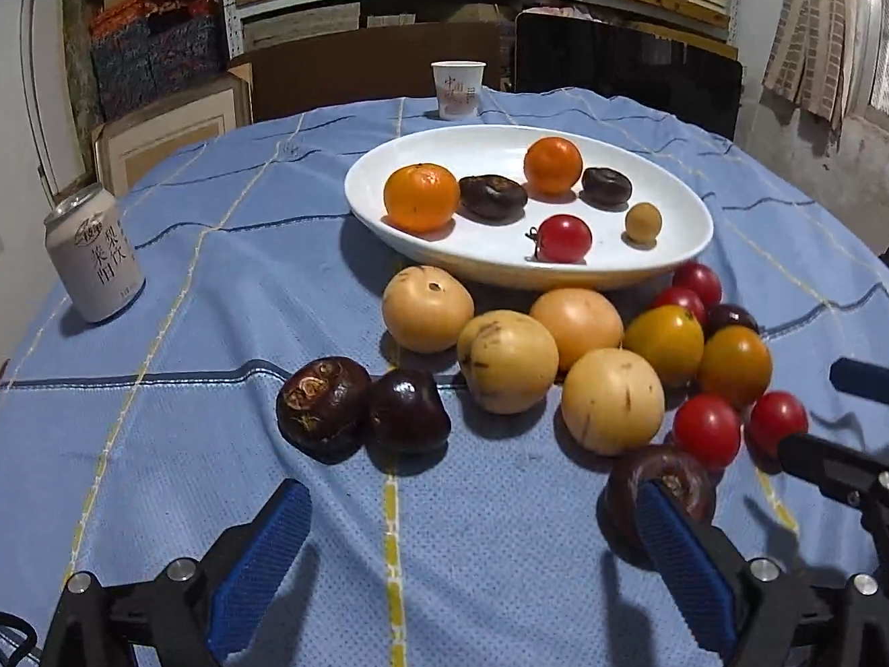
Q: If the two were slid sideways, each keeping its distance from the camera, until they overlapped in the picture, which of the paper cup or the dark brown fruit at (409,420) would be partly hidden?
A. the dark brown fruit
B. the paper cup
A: B
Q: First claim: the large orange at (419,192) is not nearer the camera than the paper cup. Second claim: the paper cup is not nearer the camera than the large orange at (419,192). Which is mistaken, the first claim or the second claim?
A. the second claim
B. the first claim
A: B
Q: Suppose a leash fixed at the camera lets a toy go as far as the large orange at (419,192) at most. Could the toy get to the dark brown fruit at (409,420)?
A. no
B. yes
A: B
